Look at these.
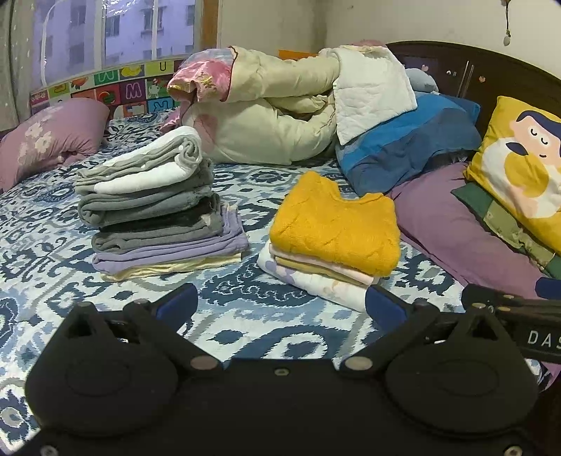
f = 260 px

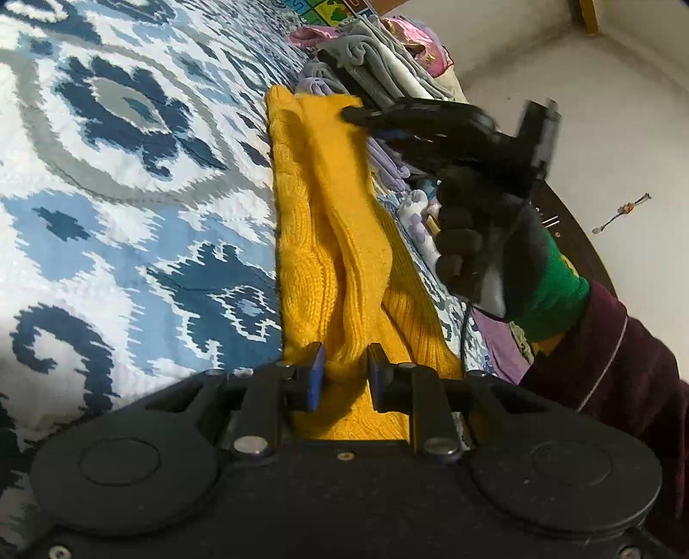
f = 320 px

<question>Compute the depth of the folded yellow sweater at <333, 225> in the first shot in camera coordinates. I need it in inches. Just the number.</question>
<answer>14.6</answer>
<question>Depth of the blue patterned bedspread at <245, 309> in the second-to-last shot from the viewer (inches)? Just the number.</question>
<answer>15.4</answer>
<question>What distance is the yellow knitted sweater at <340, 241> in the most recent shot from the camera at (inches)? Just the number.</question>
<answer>7.5</answer>
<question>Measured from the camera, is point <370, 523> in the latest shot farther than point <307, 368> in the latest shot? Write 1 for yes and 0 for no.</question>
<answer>0</answer>
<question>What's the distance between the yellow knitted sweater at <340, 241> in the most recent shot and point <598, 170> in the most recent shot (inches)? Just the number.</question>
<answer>65.0</answer>
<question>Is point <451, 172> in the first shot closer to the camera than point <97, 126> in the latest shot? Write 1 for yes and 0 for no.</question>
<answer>0</answer>
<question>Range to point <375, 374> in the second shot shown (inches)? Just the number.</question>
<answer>4.3</answer>
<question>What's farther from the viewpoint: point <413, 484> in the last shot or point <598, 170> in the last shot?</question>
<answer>point <598, 170> in the last shot</answer>
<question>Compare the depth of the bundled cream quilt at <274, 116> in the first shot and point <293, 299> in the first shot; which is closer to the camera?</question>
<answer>point <293, 299> in the first shot</answer>
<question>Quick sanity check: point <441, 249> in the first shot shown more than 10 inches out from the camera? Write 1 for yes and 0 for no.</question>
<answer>1</answer>
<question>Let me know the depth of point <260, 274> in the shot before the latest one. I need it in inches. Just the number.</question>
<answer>18.0</answer>
